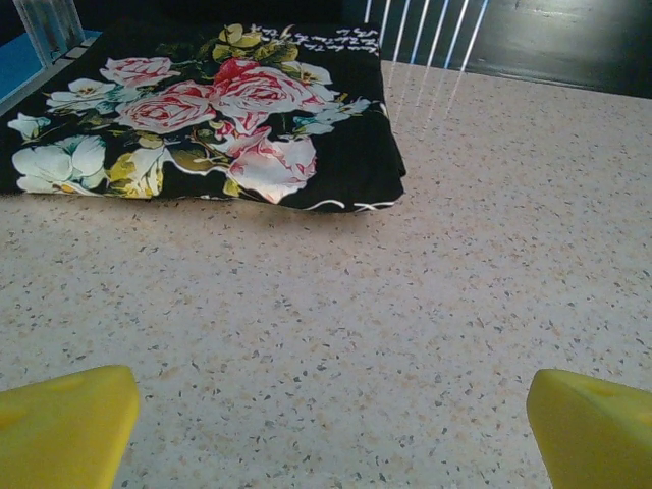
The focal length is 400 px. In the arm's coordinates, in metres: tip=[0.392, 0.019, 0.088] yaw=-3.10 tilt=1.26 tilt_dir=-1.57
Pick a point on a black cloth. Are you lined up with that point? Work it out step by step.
Black cloth: pixel (246, 111)
Going straight down, the gripper lands at: (306, 479)
Gap right in the picture ~ -0.051 m
Gap up in the picture ~ 0.191 m
Picture right, in the arm's axes = (cos(yaw), sin(yaw)) = (cos(-3.10), sin(-3.10)) = (-0.999, -0.042)
Picture up, in the arm's axes = (-sin(yaw), cos(yaw)) = (0.042, -0.999)
Move = gap right * picture right + gap up * picture up = -0.051 * (-0.999, -0.042) + 0.191 * (0.042, -0.999) = (0.059, -0.189) m
Target = tip + move = (0.392, 0.019) + (0.059, -0.189) = (0.451, -0.170) m
Length of the move = sqrt(0.059**2 + (-0.189)**2) = 0.198 m
Lined up (within 0.02 m)? 0.198 >= 0.02, so no
